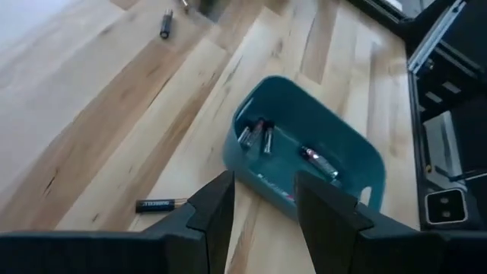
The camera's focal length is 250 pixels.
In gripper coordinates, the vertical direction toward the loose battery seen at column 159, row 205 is down.
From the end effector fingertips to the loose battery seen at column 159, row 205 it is 5.0 in.
